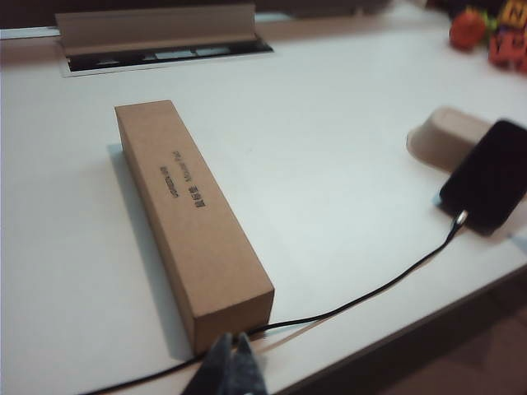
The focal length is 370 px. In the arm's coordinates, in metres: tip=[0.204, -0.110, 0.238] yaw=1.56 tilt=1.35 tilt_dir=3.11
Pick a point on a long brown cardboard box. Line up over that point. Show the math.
Long brown cardboard box: pixel (193, 223)
Going straight down, the gripper lands: below the image
Offset right in the image ≈ -0.044 m
Offset up in the image ≈ 0.187 m
Image right, in the arm's axes = (cos(yaw), sin(yaw)) = (cos(1.56), sin(1.56)) = (0.011, 1.000)
Image up, in the arm's axes = (-sin(yaw), cos(yaw)) = (-1.000, 0.011)
Move = offset right × image right + offset up × image up = -0.044 × (0.011, 1.000) + 0.187 × (-1.000, 0.011) = (-0.187, -0.042) m
Goal = tip + move = (0.204, -0.110) + (-0.187, -0.042) = (0.017, -0.152) m
Distance to move = √((-0.187)² + (-0.042)²) = 0.192 m
Lined up already (within 0.02 m)? 0.192 ≥ 0.02, so no
